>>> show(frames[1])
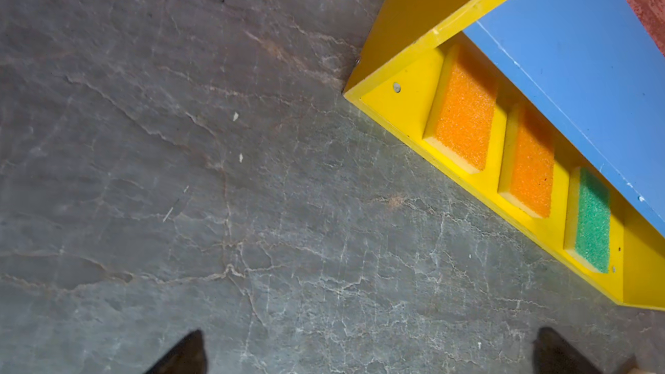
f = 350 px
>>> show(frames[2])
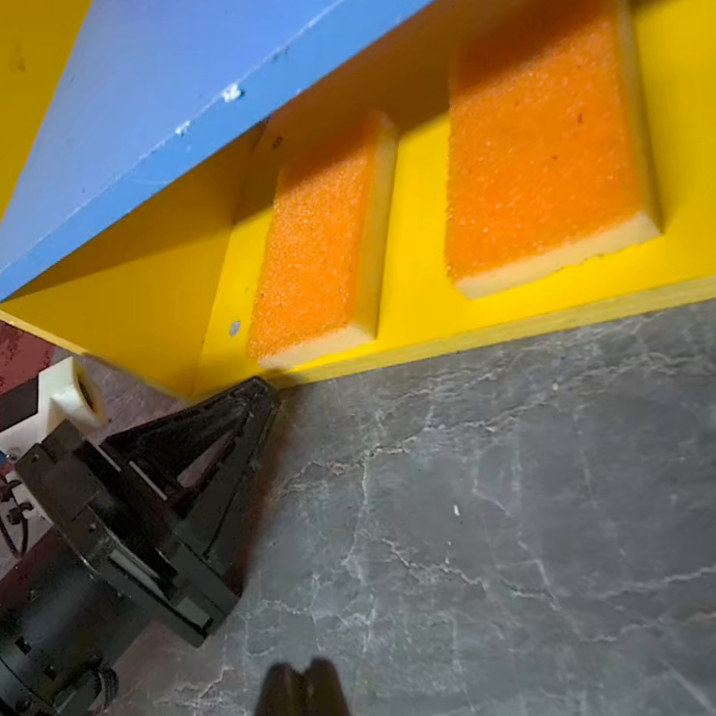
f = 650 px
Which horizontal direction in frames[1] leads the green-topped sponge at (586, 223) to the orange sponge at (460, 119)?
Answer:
left
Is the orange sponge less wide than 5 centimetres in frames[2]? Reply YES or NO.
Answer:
NO
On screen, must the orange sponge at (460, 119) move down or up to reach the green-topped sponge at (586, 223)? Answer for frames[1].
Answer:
down
